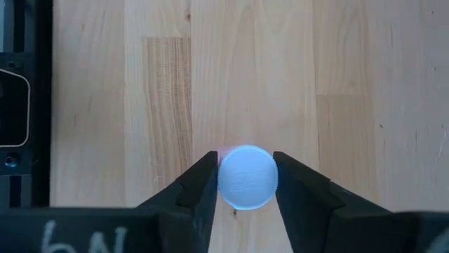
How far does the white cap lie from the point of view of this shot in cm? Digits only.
9.9

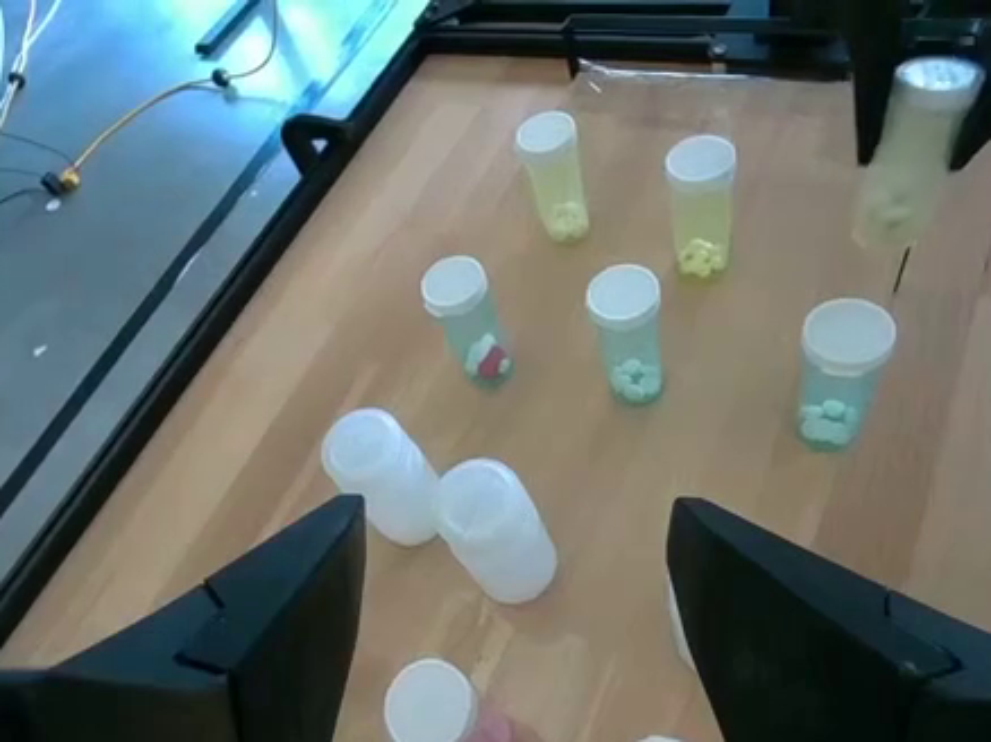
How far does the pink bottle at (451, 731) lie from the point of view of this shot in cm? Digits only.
20.4

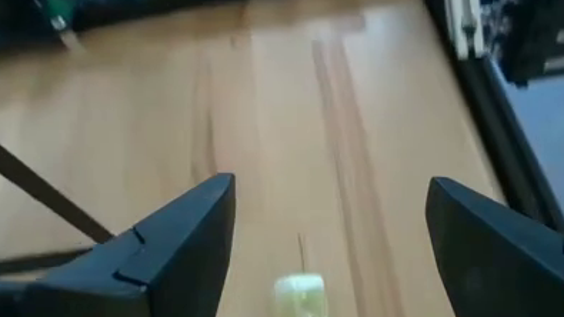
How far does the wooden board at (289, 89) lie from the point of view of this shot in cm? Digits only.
34.5

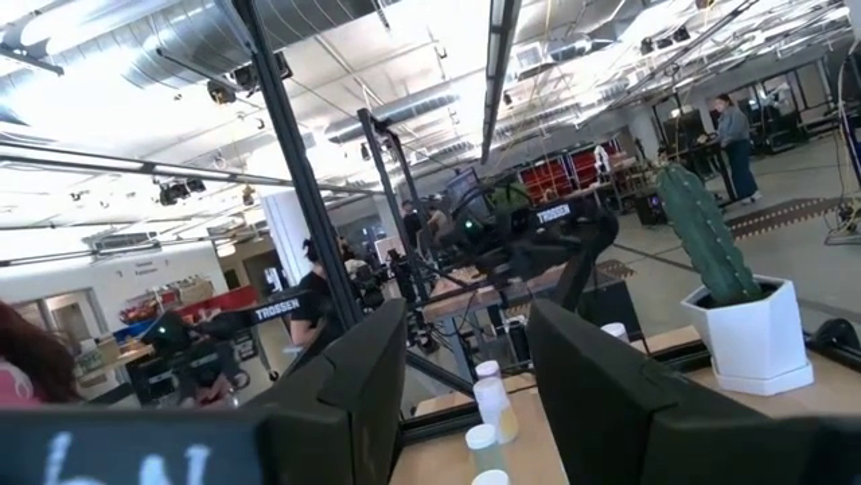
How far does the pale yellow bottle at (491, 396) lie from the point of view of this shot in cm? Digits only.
44.9

